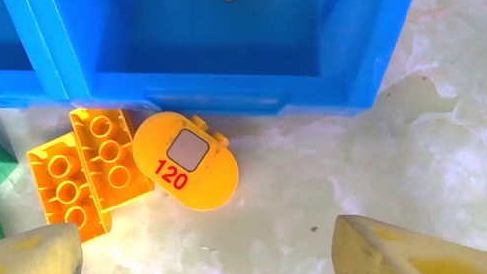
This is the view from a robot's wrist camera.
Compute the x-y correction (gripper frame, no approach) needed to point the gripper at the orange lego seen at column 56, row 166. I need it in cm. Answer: left by 8.9 cm, down by 6.9 cm
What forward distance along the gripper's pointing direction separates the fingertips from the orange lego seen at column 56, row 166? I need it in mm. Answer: 123 mm
